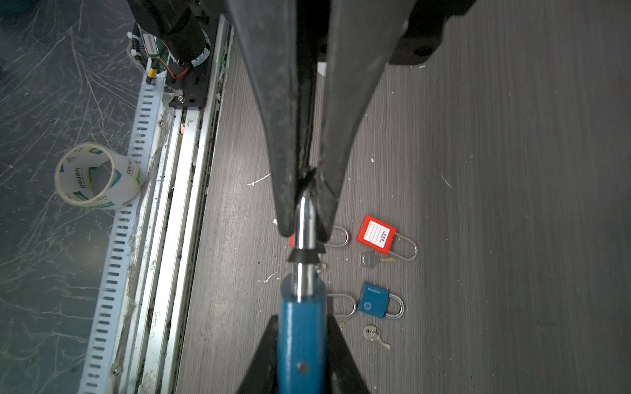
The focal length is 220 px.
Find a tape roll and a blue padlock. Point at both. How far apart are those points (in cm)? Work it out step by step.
Tape roll: pixel (77, 166), depth ~ 33.2 cm
Blue padlock: pixel (373, 300), depth ~ 30.9 cm
Difference in the image plane ~ 47.3 cm
Depth difference = 33.2 - 30.9 = 2.3 cm
Straight-line distance = sqrt(difference in the image plane**2 + depth difference**2) = sqrt(47.3**2 + 2.3**2) = 47.4 cm
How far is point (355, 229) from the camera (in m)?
0.338
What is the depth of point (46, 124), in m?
0.376
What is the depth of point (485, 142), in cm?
35.0
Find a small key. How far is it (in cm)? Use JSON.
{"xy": [371, 333], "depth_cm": 31.4}
